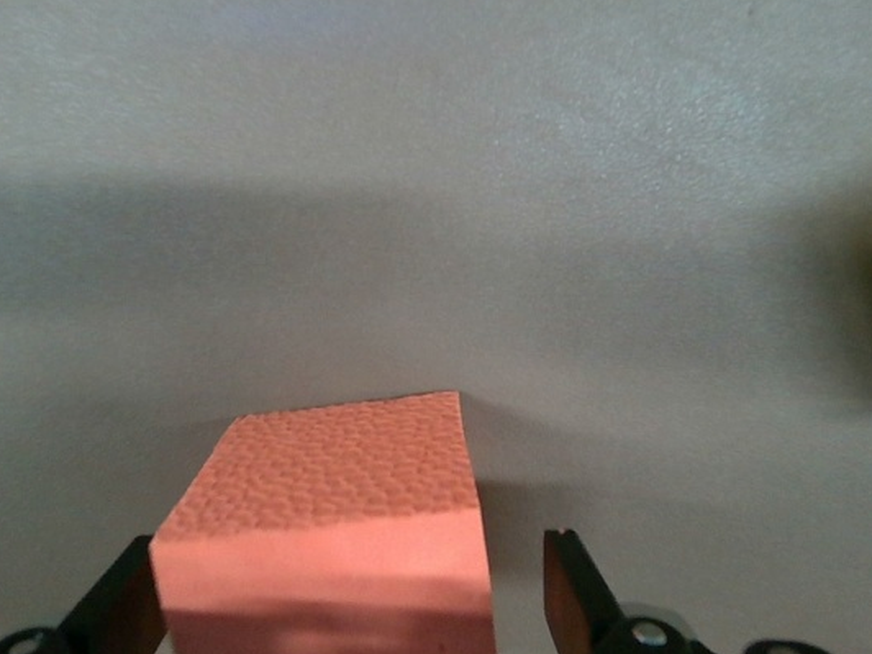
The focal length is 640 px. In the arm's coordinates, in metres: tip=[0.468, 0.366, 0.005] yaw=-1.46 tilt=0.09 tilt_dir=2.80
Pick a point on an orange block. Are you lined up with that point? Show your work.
Orange block: pixel (333, 546)
Going straight down, the gripper lands at: (358, 540)
Gap right in the image ≈ 0.001 m
Gap up in the image ≈ 0.030 m
Image right, in the arm's axes = (cos(yaw), sin(yaw)) = (cos(-1.46), sin(-1.46)) = (0.111, -0.994)
Image up, in the arm's axes = (-sin(yaw), cos(yaw)) = (0.994, 0.111)
Move = gap right × image right + gap up × image up = 0.001 × (0.111, -0.994) + 0.030 × (0.994, 0.111) = (0.030, 0.002) m
New position = tip + move = (0.468, 0.366) + (0.030, 0.002) = (0.498, 0.368) m
Length of the move = √(0.030² + 0.002²) = 0.030 m
Lined up (within 0.02 m)? 0.030 ≥ 0.02, so no
